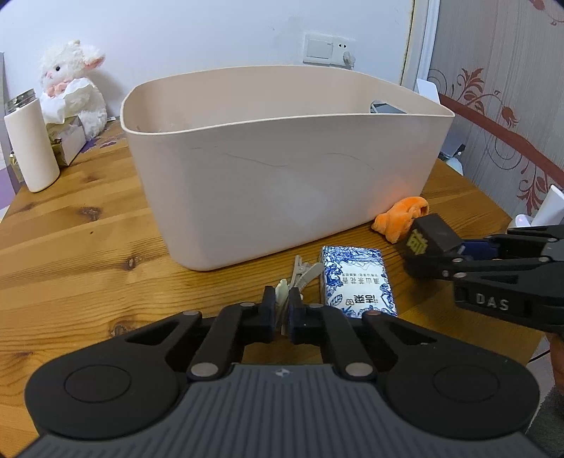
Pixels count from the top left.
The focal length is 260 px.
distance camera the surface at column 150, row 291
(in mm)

Somewhere near 182 mm.

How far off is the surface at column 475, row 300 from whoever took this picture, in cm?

About 11.7 cm from the camera.

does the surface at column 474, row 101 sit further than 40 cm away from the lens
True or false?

true

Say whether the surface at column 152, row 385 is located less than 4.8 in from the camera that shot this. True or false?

true

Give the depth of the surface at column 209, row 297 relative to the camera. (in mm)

That's 184 mm.

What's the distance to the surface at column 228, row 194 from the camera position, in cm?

The camera is 14.4 cm from the surface at column 228, row 194.

